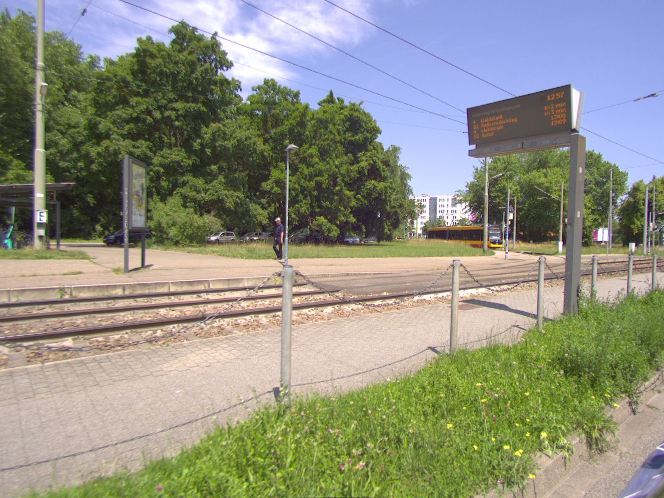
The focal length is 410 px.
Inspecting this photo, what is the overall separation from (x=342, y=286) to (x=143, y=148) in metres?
21.5

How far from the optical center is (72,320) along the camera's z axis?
6.73 m

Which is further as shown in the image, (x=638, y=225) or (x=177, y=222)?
(x=638, y=225)

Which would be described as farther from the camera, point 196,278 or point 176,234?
point 176,234

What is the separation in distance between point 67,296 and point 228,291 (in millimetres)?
3328

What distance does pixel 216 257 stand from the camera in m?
18.1

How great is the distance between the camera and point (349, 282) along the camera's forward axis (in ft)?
38.6

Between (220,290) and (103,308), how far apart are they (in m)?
3.21

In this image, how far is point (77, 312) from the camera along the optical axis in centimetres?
696

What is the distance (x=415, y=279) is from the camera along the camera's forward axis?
13152 millimetres

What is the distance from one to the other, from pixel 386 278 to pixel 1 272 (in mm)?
10504

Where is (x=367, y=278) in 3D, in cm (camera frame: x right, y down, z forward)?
(114, 90, 1318)

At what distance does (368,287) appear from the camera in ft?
36.0

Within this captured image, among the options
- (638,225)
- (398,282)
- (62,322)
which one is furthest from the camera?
(638,225)

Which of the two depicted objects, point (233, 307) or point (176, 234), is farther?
point (176, 234)

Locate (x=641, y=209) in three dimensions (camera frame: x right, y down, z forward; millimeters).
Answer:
(52639, -6410, 69142)

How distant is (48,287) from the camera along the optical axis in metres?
8.45

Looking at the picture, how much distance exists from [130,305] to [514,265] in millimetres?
17959

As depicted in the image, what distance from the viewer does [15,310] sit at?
7.51m

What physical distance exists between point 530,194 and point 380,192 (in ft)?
132

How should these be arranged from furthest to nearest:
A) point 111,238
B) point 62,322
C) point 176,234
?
point 111,238 → point 176,234 → point 62,322

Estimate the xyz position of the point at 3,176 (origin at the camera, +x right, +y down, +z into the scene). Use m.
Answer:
(-28.74, -6.15, 36.49)

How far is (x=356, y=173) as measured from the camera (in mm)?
42935
